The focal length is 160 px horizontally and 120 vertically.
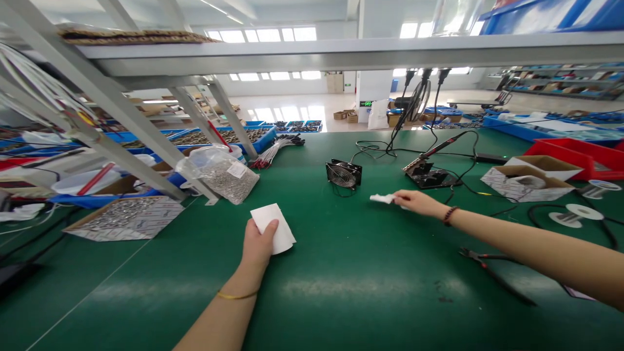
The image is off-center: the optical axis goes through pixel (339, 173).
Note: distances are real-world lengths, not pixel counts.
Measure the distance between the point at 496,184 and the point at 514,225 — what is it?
33.9 centimetres

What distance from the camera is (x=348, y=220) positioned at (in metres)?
0.44

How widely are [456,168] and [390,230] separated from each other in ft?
1.57

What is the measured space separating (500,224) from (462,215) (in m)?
0.06

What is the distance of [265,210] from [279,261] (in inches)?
5.81

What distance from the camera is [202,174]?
43.7cm

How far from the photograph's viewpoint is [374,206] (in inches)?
19.09

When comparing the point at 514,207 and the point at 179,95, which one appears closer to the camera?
the point at 514,207

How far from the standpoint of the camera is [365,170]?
709 millimetres

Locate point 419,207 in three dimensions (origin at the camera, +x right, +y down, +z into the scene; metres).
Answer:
(0.186, 0.106, 0.364)

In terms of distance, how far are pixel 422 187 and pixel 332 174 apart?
1.019 ft

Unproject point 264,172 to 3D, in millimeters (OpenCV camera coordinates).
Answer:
(-318, -2, 667)

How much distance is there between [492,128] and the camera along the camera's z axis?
1023 mm

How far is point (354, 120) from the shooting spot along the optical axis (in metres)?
3.63

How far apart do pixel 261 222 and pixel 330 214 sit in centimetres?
18.6

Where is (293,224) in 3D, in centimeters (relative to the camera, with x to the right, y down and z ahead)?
(-12.7, 19.1, 43.3)

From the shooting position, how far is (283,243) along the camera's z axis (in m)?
0.35

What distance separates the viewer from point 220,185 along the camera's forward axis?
47.2cm

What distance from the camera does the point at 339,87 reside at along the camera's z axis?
299.42 inches
